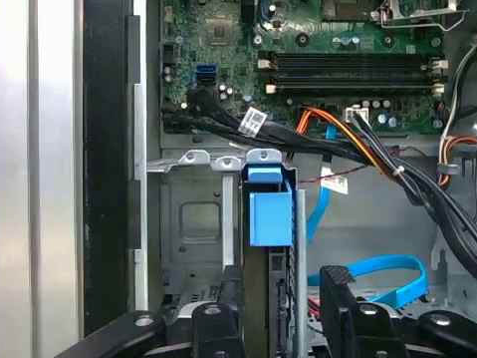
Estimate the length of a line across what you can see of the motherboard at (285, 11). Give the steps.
Physical size ≈ 24.1 cm
Endpoints: (163, 11), (456, 11)
Size in pixels = 456 - 163 = 293 px
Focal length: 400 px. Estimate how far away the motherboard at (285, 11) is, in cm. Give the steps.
Distance from the camera = focal length * physical size / size in pixels = 400 * 24.1 / 293 = 32.9 cm
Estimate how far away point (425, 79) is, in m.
0.332
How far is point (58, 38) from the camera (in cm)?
34.9
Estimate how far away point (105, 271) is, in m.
0.174
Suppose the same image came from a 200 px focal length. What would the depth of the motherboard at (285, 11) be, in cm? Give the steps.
Distance from the camera = focal length * physical size / size in pixels = 200 * 24.1 / 293 = 16.5 cm
